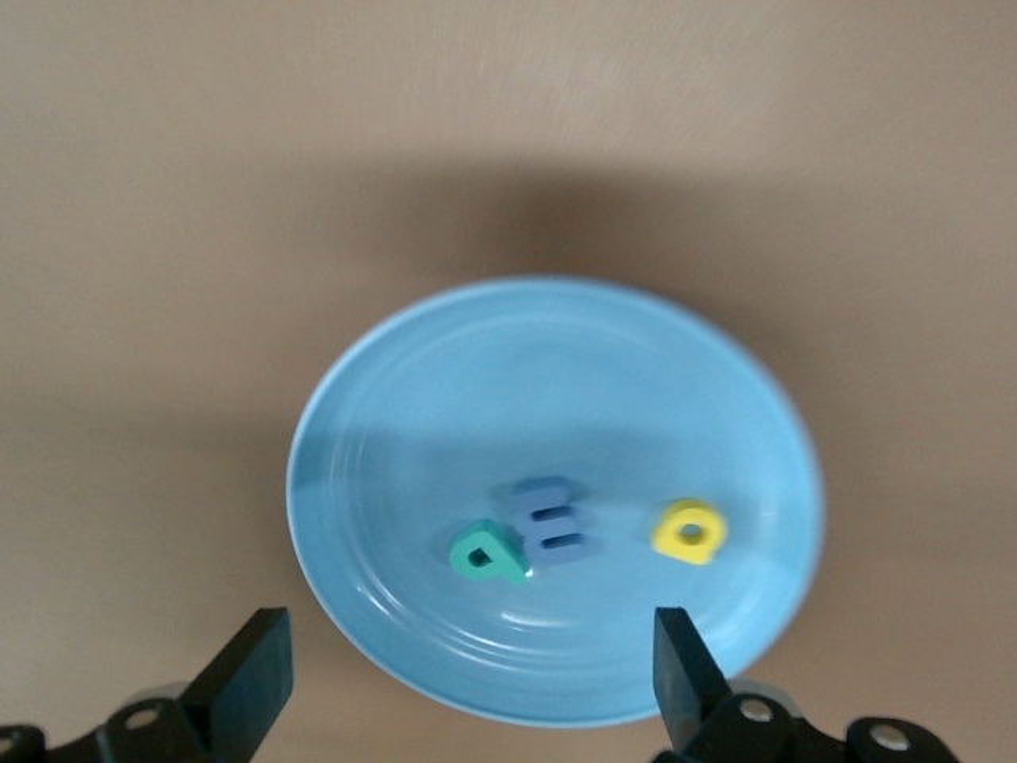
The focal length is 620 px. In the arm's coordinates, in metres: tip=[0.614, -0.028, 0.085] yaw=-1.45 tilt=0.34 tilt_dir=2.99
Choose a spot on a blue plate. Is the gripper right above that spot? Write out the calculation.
Blue plate: at (595, 385)
Spot straight below the gripper: (507, 455)
Error right in the image ≈ 0.034 m
Error up in the image ≈ 0.030 m
Image right, in the arm's axes = (cos(yaw), sin(yaw)) = (cos(-1.45), sin(-1.45)) = (0.121, -0.993)
Image up, in the arm's axes = (-sin(yaw), cos(yaw)) = (0.993, 0.121)
Move = error right × image right + error up × image up = 0.034 × (0.121, -0.993) + 0.030 × (0.993, 0.121) = (0.034, -0.030) m
New position = tip + move = (0.614, -0.028) + (0.034, -0.030) = (0.648, -0.058) m
Length of the move = √(0.034² + (-0.030)²) = 0.045 m
Lined up (within 0.02 m)? 0.045 ≥ 0.02, so no
